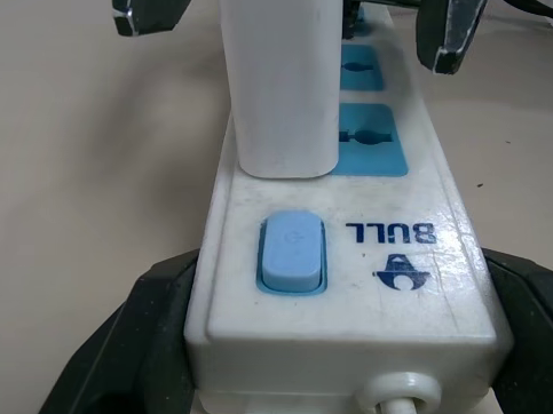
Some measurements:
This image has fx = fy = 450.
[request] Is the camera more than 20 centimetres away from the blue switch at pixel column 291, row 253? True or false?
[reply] false
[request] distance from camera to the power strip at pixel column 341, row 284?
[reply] It's about 8.3 centimetres away.
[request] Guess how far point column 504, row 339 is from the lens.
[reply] 7.4 centimetres from the camera.
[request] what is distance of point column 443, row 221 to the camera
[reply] 9.4 centimetres from the camera.
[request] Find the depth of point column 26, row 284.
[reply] It's roughly 11.8 centimetres from the lens.
